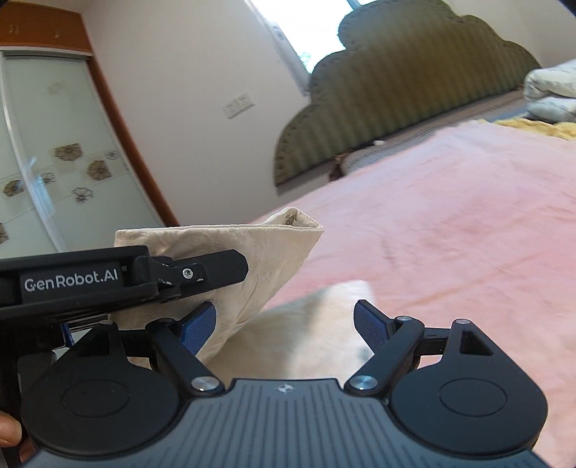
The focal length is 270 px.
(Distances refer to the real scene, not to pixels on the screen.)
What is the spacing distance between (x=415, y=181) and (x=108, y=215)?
1424 millimetres

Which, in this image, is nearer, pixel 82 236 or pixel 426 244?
pixel 426 244

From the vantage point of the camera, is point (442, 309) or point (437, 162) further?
point (437, 162)

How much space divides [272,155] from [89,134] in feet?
3.780

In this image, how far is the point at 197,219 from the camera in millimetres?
1665

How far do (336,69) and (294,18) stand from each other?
17.57 inches

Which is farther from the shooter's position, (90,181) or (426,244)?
(90,181)

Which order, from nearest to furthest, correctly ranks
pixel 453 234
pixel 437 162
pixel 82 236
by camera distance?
pixel 453 234 < pixel 437 162 < pixel 82 236

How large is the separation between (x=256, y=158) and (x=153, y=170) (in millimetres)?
701

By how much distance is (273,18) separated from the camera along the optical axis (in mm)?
1164

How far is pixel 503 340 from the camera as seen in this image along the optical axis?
13.7cm

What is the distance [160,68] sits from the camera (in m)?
1.294

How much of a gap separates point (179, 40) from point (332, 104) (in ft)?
3.411

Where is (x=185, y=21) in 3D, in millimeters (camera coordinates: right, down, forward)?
(-627, -1375, 1155)

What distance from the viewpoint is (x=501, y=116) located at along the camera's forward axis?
2.342ft

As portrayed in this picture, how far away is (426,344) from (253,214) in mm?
1559

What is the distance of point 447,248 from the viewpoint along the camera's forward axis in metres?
0.263

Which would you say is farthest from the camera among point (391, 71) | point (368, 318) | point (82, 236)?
point (391, 71)

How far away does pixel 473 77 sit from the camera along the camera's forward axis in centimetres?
107.2

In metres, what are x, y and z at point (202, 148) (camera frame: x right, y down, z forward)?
(-0.503, -0.560, 1.477)

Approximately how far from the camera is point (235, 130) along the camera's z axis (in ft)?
4.650

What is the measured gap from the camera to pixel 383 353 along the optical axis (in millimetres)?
71

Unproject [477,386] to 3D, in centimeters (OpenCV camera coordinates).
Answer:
(4.6, 3.5, 4.6)
